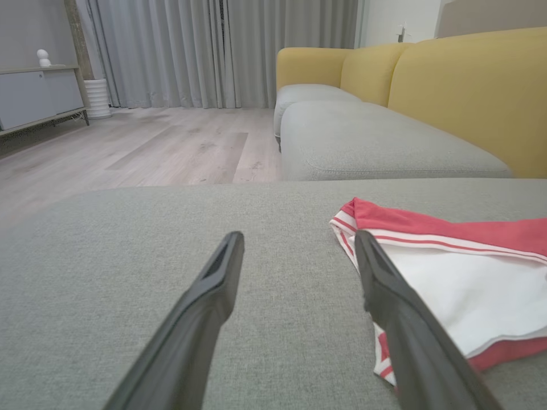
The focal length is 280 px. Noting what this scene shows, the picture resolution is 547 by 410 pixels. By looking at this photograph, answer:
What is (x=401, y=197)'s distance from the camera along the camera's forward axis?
373 millimetres

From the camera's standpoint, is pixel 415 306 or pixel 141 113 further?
pixel 141 113

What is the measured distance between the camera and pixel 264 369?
0.566ft

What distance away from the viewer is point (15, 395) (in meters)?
0.166

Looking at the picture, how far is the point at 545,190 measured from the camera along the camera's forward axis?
40.2 centimetres

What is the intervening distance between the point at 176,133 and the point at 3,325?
2299 mm

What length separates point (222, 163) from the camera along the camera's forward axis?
169.6cm

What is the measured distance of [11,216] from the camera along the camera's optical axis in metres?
1.156

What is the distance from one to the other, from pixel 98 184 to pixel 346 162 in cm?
129.5

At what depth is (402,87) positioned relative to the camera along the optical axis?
137.2 centimetres

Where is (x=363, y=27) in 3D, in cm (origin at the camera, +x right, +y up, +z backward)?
(96.6, 190.4, -293.8)

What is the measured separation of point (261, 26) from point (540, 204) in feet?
11.606

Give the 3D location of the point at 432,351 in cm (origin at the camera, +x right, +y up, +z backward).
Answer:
(3.5, -3.2, -5.7)

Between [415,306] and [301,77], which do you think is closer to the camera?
[415,306]

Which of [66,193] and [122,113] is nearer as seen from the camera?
[66,193]

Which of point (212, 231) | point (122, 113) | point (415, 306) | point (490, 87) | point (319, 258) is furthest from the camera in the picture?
point (122, 113)

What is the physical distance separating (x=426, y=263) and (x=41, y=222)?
0.446 meters

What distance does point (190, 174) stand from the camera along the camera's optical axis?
152.7 centimetres

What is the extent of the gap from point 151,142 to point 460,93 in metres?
1.943

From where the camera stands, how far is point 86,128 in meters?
2.539

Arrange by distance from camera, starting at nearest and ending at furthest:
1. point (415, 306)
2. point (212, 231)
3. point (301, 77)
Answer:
point (415, 306), point (212, 231), point (301, 77)

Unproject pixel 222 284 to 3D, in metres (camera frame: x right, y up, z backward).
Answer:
(-0.014, -0.023, -0.080)

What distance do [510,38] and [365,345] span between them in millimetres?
1022
